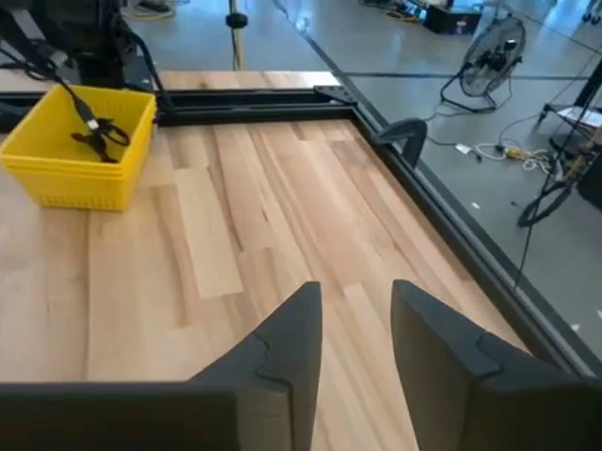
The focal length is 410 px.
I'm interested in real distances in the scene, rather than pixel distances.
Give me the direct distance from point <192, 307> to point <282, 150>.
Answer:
about 11.2 inches
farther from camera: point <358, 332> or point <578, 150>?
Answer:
point <578, 150>
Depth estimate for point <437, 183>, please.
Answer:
about 81.4 inches
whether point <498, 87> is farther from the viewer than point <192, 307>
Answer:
yes
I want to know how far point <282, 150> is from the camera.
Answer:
about 22.9 inches
